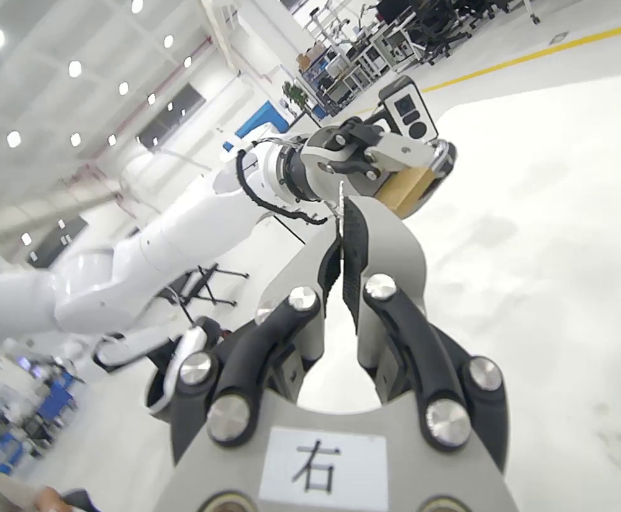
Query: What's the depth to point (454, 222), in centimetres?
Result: 39.0
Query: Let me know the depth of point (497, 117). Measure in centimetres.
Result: 44.9
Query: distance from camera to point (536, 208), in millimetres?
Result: 298
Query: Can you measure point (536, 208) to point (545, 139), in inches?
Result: 4.9
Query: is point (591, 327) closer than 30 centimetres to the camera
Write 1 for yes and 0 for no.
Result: 1
